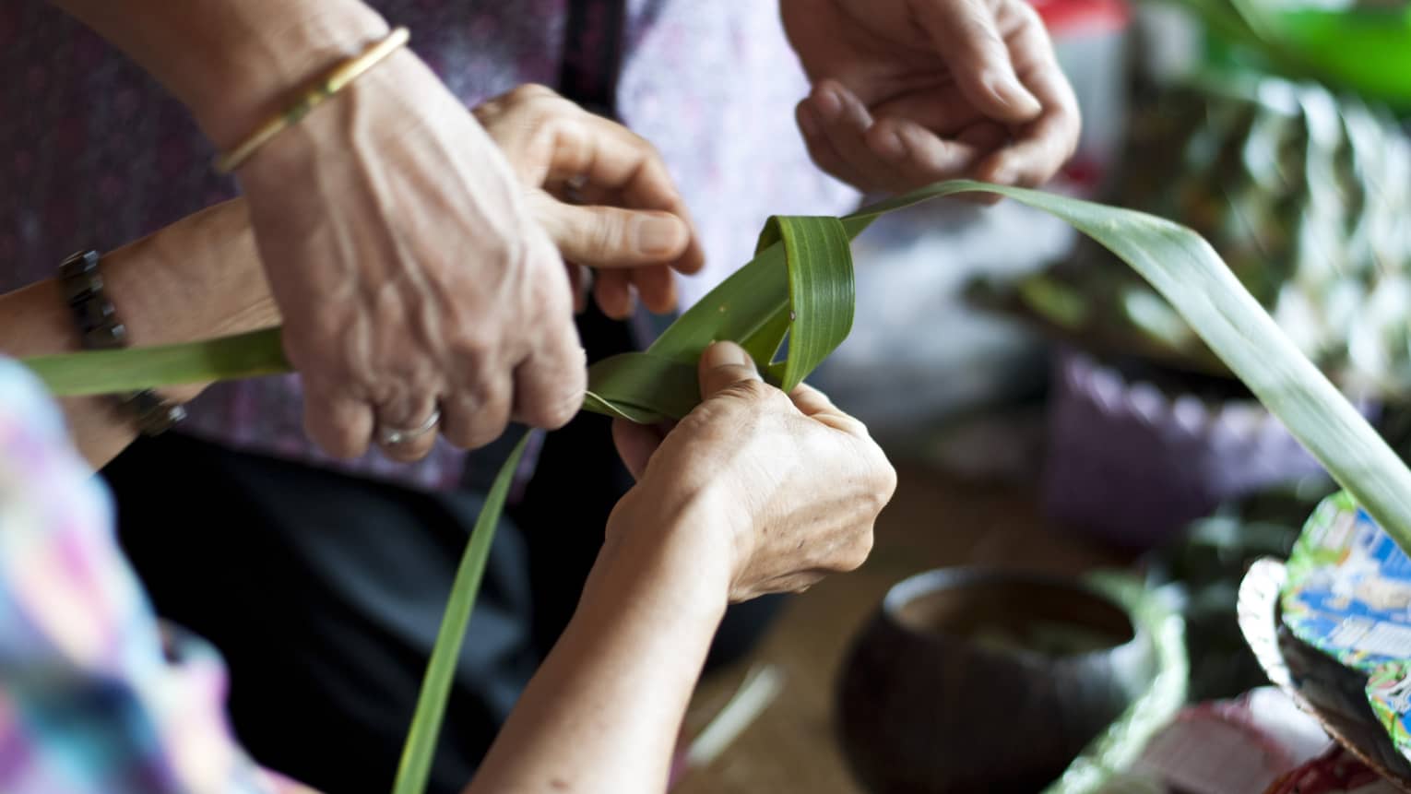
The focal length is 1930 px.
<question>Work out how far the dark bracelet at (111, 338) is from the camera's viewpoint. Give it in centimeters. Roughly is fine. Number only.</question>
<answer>59</answer>
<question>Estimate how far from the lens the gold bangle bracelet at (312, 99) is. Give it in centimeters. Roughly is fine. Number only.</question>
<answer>48</answer>
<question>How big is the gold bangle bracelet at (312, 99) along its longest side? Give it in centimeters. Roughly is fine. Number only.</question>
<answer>6</answer>
